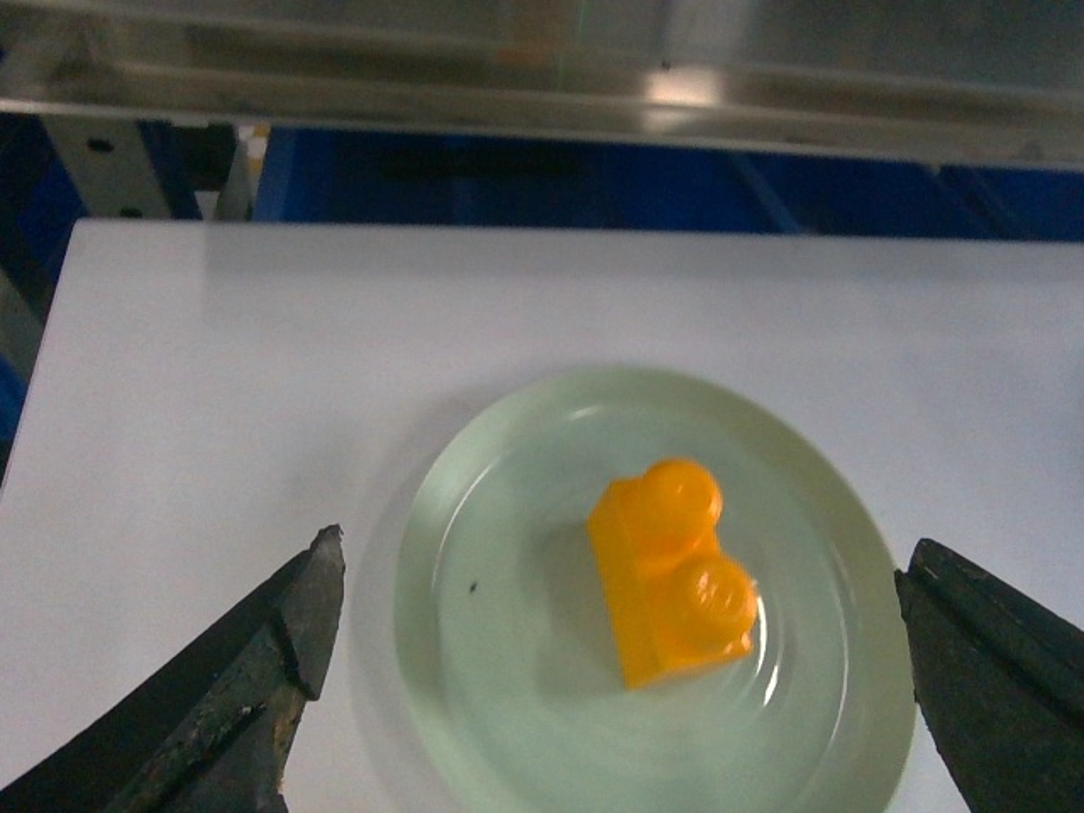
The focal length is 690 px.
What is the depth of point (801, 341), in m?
0.345
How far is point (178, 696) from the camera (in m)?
0.070
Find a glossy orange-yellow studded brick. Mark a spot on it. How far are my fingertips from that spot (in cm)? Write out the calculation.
Where the fingertips would meet: at (620, 575), depth ≈ 10.0 cm
Glossy orange-yellow studded brick: at (674, 569), depth ≈ 20.7 cm
Forward = object depth - fingertip depth = 20.7 - 10.0 = 10.7 cm
Right of the fingertips ≈ 2.5 cm
Down from the fingertips ≈ 2.2 cm
Distance = √(forward² + right² + down²) = √(10.7² + 2.5² + 2.2²) = 11.2 cm
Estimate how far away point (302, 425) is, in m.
0.263
